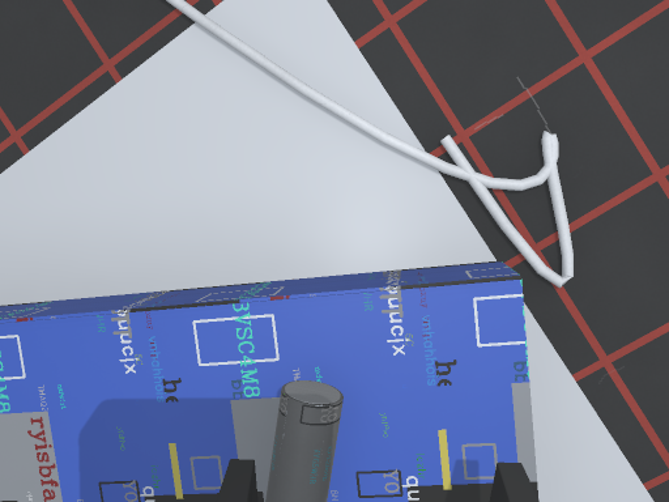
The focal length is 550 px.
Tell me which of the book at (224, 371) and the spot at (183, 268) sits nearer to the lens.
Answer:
The book at (224, 371)
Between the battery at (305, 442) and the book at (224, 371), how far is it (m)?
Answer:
About 0.037 m
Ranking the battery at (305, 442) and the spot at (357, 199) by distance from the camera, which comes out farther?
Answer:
The spot at (357, 199)
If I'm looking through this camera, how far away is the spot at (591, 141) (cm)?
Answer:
About 18.5 cm
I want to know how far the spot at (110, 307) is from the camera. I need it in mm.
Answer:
About 182 mm
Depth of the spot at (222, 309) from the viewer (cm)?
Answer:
About 17.1 cm
